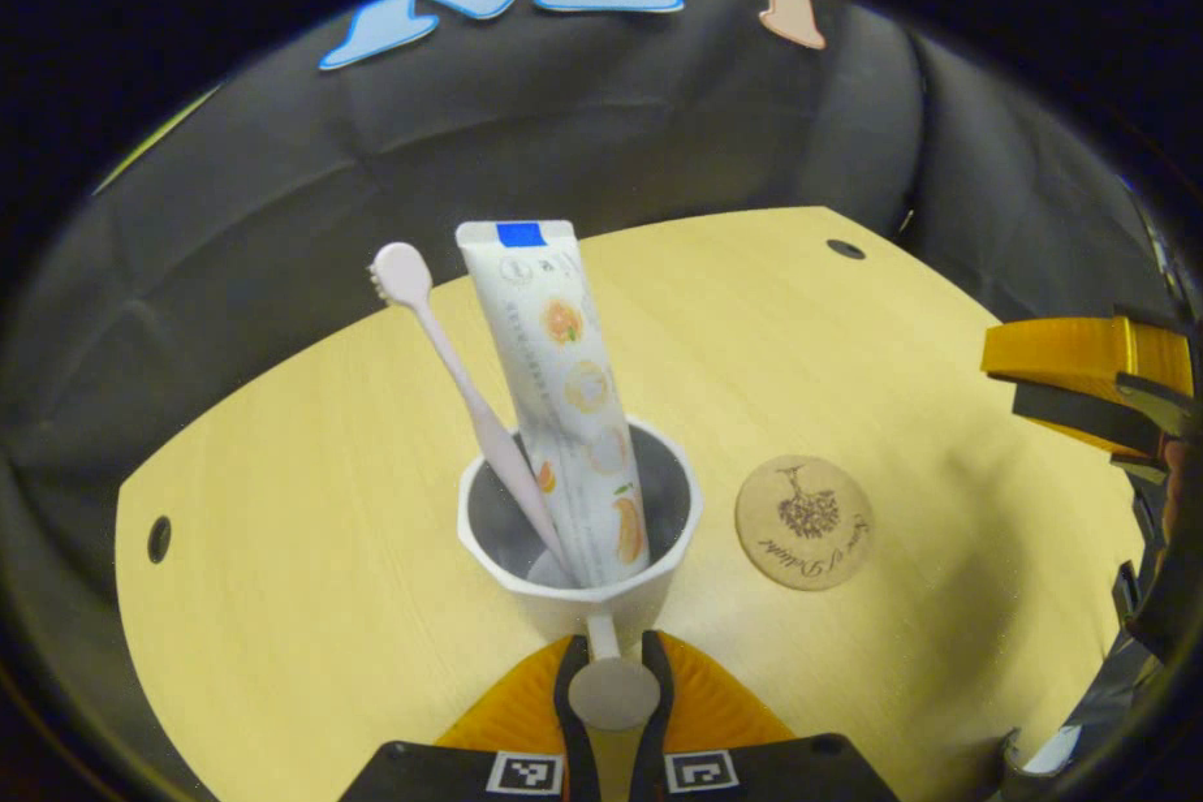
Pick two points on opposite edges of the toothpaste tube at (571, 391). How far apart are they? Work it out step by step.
True size ≈ 3.2 cm
Edge pixels: (516, 410), (613, 378)
Apparent size = sqrt((613 - 516)^2 + (410 - 378)^2) = 102 px
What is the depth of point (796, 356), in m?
0.315
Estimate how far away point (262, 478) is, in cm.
29.3
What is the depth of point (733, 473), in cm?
26.6
